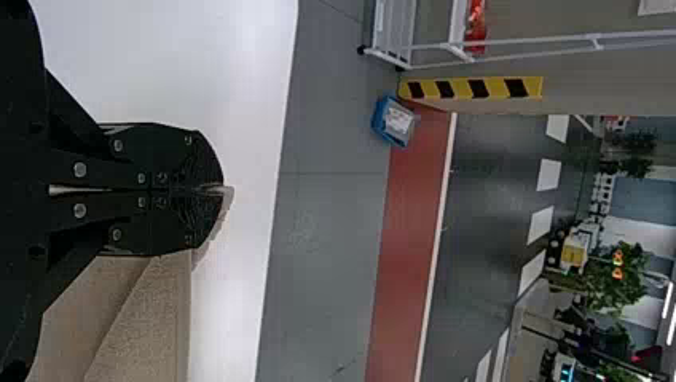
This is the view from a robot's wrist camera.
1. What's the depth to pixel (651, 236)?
11.183m
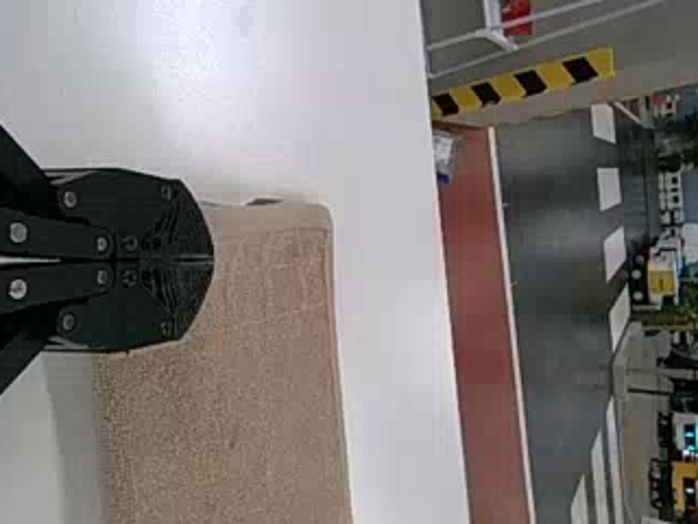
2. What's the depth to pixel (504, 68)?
1.880m
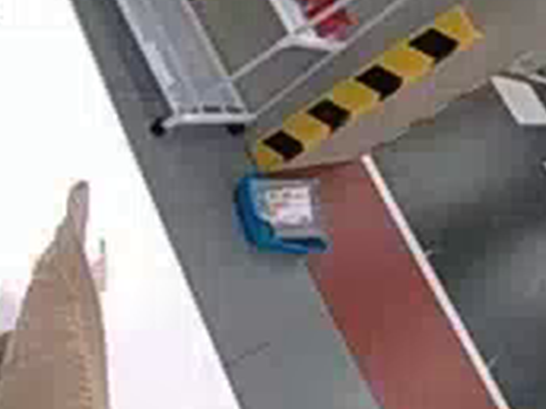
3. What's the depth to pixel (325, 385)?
1.949m
